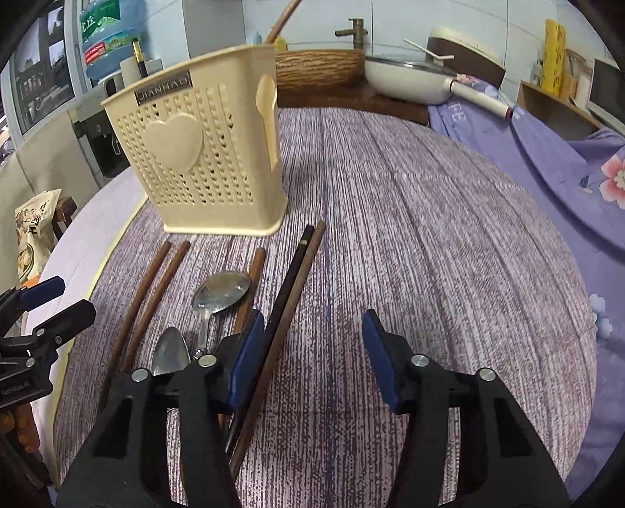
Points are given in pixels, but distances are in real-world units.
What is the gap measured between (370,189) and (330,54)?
0.55 metres

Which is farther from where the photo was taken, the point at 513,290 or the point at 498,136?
the point at 498,136

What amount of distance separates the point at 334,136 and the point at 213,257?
0.28m

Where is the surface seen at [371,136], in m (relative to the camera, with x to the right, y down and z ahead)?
(0.097, -0.189, 0.353)

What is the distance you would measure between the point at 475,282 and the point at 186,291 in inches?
9.31

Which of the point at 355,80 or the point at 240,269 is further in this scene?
the point at 355,80

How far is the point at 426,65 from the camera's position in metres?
0.44

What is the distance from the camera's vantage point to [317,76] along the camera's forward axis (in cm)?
56.6

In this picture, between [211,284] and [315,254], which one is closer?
[211,284]

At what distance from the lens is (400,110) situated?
521 mm

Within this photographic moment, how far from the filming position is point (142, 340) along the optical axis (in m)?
0.14

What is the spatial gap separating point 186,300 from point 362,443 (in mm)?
159

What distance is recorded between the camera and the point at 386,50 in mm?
705

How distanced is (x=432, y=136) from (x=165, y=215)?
436 mm

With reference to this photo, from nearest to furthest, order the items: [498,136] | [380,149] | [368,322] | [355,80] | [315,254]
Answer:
[368,322] < [315,254] < [380,149] < [498,136] < [355,80]

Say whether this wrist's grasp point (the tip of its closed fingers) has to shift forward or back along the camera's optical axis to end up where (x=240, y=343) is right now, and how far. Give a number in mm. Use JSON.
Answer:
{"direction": "back", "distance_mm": 43}

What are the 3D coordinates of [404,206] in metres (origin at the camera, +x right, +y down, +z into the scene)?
(0.093, -0.045, 0.228)

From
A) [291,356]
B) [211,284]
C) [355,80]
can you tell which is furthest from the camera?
[355,80]

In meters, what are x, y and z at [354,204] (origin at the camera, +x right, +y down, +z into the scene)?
(0.042, -0.047, 0.233)

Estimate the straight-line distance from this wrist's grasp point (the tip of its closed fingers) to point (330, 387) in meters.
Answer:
0.04

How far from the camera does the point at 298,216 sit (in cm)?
22.6

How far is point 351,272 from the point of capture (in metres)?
0.18

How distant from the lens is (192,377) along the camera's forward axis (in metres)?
0.07

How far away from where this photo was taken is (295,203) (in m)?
0.24

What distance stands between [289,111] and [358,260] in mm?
421

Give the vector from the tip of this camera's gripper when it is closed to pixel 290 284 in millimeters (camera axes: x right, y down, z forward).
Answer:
(-17, -13, 44)

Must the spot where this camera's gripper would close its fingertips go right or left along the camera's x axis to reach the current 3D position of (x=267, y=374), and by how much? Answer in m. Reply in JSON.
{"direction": "left", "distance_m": 0.028}
